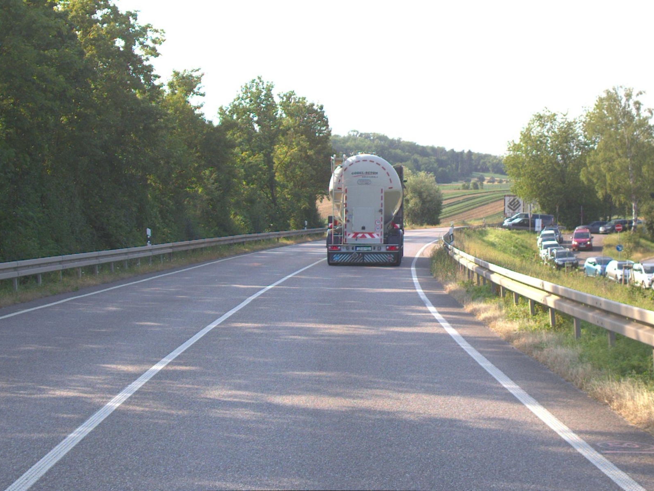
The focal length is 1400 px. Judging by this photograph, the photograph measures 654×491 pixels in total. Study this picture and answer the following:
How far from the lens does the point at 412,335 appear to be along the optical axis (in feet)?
64.8

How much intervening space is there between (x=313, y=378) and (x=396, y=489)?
5959mm

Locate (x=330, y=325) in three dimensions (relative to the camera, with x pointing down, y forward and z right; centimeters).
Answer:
(121, 2138, 6)

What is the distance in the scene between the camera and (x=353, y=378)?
14193 millimetres

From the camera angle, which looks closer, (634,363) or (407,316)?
(634,363)

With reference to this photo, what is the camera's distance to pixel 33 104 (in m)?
39.6

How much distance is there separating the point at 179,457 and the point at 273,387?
4147 mm

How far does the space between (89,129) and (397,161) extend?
406 inches

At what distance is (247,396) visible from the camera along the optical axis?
12.6 metres

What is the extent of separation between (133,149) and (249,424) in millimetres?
38637

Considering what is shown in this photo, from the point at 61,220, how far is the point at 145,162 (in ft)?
23.1

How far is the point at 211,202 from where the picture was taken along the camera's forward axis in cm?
7423

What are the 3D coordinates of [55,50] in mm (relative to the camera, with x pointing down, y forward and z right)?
(-5671, 41003, -7958)

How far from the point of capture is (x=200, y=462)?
29.8 ft

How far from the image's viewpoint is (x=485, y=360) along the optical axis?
1615 cm

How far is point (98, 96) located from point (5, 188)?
4.78 m

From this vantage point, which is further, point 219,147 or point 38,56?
point 219,147

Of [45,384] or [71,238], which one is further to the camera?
[71,238]

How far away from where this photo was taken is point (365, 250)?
153 feet

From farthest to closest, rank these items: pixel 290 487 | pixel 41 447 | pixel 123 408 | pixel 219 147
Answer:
pixel 219 147 → pixel 123 408 → pixel 41 447 → pixel 290 487

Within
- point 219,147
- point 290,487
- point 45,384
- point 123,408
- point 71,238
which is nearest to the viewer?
point 290,487

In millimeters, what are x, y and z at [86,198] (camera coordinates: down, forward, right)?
(-1568, 47175, -8113)

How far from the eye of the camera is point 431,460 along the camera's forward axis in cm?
923
